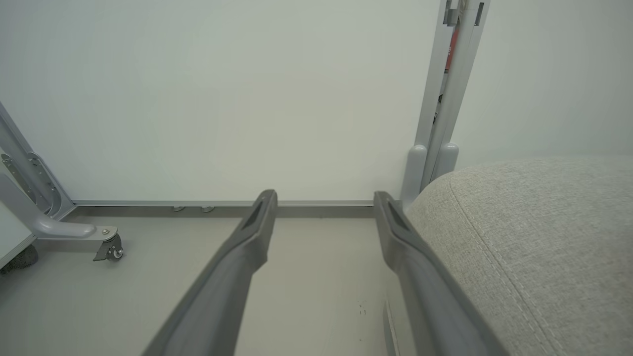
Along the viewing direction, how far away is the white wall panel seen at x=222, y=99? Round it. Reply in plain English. The distance from the camera to the white wall panel seen at x=222, y=99 is 0.50 meters.
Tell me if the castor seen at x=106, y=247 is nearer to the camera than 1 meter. yes
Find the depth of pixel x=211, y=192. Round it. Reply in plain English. From where the picture was taken, pixel x=211, y=192 is about 0.64 meters away.
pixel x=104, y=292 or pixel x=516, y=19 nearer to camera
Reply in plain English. Pixel x=104, y=292 and pixel x=516, y=19 differ in depth, and the closer of them is pixel x=516, y=19.
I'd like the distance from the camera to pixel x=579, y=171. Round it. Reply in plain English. From the viewpoint of this photo, pixel x=579, y=171 is 0.23 meters away.
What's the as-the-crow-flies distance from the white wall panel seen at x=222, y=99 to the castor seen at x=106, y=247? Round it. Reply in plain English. The vector from the white wall panel seen at x=222, y=99 to the castor seen at x=106, y=247 has a length of 0.46 meters.
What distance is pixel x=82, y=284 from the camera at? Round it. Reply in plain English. The range from the camera to pixel x=82, y=284 is 0.54 meters.
